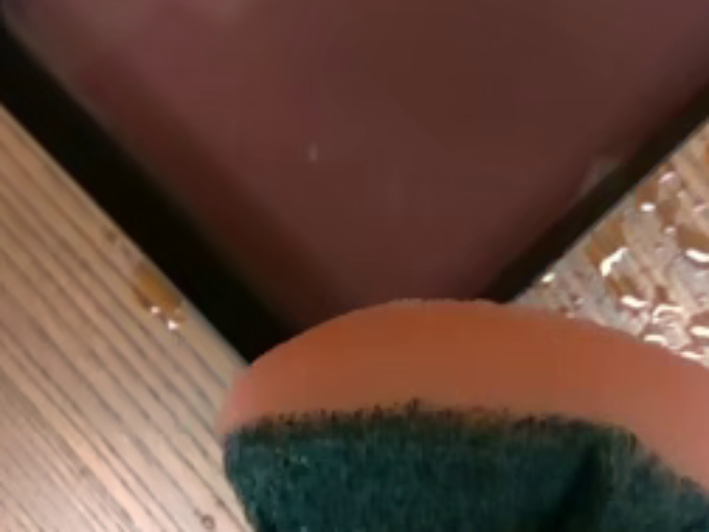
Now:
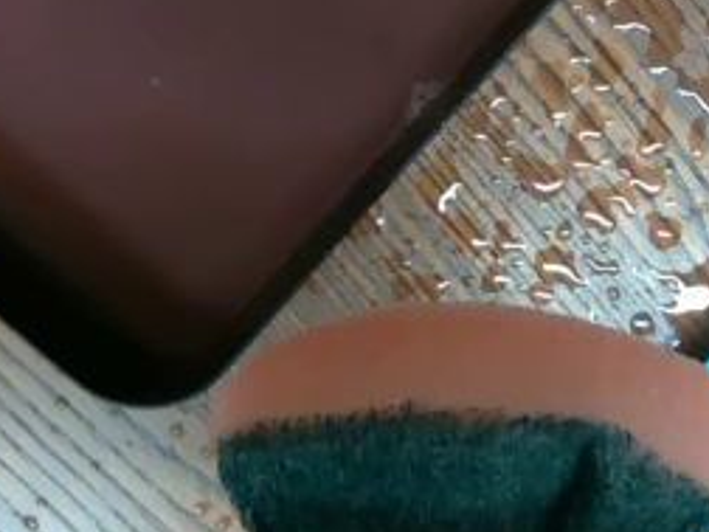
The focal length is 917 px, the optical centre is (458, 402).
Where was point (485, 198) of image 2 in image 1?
[647, 263]
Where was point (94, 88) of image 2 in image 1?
[311, 144]
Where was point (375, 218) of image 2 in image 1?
[546, 274]
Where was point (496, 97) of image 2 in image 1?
[666, 173]
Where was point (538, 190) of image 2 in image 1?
[697, 259]
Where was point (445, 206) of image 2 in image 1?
[610, 268]
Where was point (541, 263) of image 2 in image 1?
[693, 326]
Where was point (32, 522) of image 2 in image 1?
[209, 521]
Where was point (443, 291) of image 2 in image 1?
hidden
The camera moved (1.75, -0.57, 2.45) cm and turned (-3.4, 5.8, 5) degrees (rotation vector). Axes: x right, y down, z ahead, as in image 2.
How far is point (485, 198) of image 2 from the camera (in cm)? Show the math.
Same point in image 1: (647, 263)
Lens distortion: small
With the camera's turn undone = (647, 263) rotated by (3.4, -5.8, -5) degrees = (538, 197)
Disparity in x = 538 - 485 = 53 px
Pixels from centre = 538 - 458 = 80 px
Depth = (focal length × move right - pixels from centre × move ahead) / disparity = (917 × 1.75 - 80 × 2.45) / 53 = (1604.75 - 196) / 53 = 1408.75 / 53 = 26.6 cm
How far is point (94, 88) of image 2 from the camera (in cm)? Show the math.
Same point in image 1: (311, 144)
Lens distortion: small
With the camera's turn undone = (311, 144) rotated by (3.4, -5.8, -5) degrees = (185, 96)
Disparity in x = 185 - 94 = 91 px
Pixels from centre = 185 - 458 = -273 px
Depth = (focal length × move right - pixels from centre × move ahead) / disparity = (917 × 1.75 - (-273) × 2.45) / 91 = (1604.75 - (-668.85)) / 91 = 2273.6 / 91 = 25.0 cm
